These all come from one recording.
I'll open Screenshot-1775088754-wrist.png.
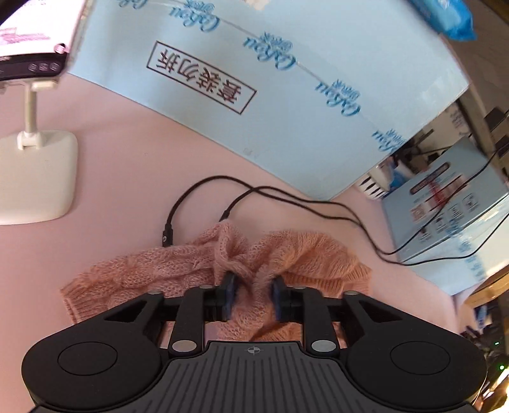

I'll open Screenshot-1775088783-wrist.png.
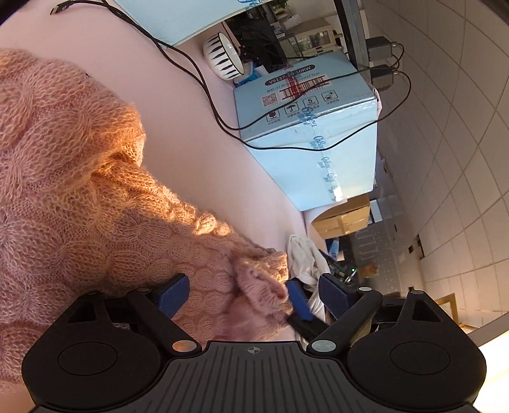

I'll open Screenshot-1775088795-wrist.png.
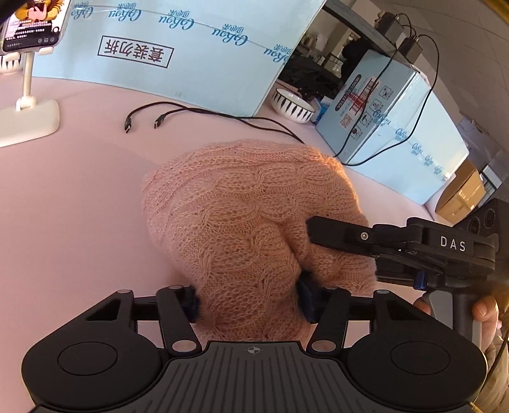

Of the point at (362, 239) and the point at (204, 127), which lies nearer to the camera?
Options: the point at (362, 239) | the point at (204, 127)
the point at (362, 239)
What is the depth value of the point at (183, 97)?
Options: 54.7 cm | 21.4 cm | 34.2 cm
34.2 cm
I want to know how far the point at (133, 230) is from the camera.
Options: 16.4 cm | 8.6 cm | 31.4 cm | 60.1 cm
16.4 cm
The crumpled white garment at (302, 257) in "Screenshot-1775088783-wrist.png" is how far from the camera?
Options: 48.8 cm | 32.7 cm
48.8 cm
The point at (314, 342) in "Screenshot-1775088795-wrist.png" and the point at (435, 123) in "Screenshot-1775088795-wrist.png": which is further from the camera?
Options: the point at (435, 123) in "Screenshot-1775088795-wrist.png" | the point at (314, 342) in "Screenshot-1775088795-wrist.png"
the point at (435, 123) in "Screenshot-1775088795-wrist.png"
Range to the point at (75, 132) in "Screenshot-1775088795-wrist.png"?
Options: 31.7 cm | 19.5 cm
19.5 cm
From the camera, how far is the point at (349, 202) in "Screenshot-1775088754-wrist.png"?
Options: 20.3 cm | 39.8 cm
39.8 cm
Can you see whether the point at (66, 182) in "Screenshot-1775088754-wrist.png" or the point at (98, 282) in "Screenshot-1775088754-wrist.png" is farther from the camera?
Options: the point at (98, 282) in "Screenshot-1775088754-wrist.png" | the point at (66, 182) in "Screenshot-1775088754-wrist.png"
the point at (66, 182) in "Screenshot-1775088754-wrist.png"
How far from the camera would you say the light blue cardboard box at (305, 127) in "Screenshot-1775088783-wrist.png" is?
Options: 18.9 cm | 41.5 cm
41.5 cm
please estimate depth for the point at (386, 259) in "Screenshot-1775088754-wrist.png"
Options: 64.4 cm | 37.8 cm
37.8 cm
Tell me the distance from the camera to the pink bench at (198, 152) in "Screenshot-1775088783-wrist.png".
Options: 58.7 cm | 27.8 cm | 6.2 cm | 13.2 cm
27.8 cm
